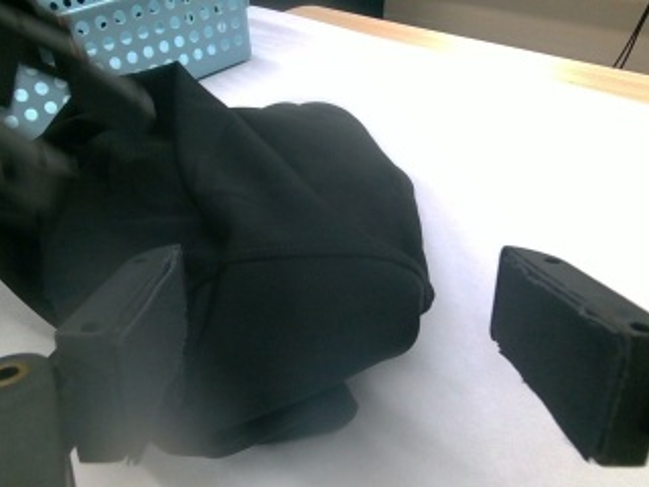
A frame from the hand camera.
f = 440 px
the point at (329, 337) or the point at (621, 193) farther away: The point at (621, 193)
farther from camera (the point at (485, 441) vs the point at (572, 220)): The point at (572, 220)
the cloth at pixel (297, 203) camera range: 15.6 centimetres
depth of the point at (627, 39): 119.5 centimetres
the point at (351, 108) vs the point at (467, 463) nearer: The point at (467, 463)
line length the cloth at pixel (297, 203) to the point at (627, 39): 141.3 centimetres
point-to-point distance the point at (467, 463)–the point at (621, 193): 18.0 centimetres
